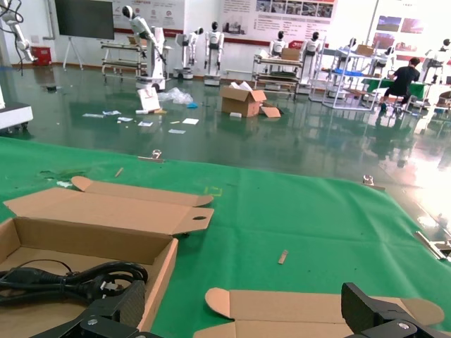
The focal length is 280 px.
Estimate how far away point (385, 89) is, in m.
4.993
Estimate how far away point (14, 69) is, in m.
5.397
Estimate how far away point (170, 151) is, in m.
2.852
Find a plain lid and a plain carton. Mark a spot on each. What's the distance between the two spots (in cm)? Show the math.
Plain lid: at (60, 204), depth ≈ 46.9 cm
Plain carton: at (240, 101), depth ≈ 413.2 cm
Gap across the image ≈ 119.7 cm
Depth gap = 413.2 - 46.9 = 366.3 cm
Distance = √(gap across the image² + depth gap²) = √(119.7² + 366.3²) = 385.4 cm
